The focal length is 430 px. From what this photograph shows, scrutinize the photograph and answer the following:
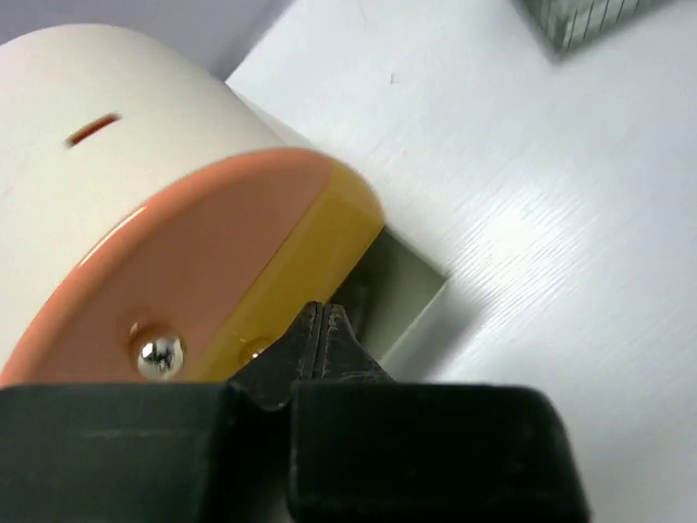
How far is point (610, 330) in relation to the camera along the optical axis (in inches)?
11.59

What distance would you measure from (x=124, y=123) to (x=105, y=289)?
0.071 metres

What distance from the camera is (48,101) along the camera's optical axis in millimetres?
188

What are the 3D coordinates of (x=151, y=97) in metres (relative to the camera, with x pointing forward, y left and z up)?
(0.189, 0.084, 0.075)

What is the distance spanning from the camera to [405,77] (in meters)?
0.396

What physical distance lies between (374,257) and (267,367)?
199 mm

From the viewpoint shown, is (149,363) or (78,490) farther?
(149,363)

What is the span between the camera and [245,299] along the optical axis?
20.7 centimetres

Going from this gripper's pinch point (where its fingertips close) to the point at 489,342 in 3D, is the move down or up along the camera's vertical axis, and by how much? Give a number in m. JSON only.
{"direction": "down", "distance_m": 0.042}

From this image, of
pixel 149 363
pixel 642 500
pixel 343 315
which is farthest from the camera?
pixel 642 500

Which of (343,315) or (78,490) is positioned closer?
(78,490)

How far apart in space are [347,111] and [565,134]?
19.3 centimetres

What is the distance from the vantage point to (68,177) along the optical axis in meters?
0.163

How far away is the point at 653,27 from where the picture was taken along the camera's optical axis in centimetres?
32.0

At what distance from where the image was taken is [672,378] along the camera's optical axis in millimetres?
276

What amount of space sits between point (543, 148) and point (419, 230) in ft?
0.379

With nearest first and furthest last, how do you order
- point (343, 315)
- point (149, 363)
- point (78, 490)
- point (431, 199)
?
1. point (78, 490)
2. point (343, 315)
3. point (149, 363)
4. point (431, 199)

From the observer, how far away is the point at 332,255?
24.5 centimetres

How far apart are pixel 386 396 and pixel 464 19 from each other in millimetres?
434

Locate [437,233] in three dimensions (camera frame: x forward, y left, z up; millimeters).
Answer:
(356, -80, 27)

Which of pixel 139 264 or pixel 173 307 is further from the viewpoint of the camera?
pixel 173 307

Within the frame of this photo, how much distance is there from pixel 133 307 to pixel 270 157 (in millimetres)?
79

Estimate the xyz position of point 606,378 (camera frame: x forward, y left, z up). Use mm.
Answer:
(290, -182, -77)

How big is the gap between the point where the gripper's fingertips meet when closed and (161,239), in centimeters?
6.4

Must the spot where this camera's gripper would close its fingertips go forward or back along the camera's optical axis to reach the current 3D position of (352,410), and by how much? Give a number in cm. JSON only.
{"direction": "back", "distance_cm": 11.7}

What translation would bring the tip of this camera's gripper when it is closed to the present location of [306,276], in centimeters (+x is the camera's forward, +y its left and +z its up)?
(8.6, 1.3, 1.1)

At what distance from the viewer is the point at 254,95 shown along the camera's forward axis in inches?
18.27
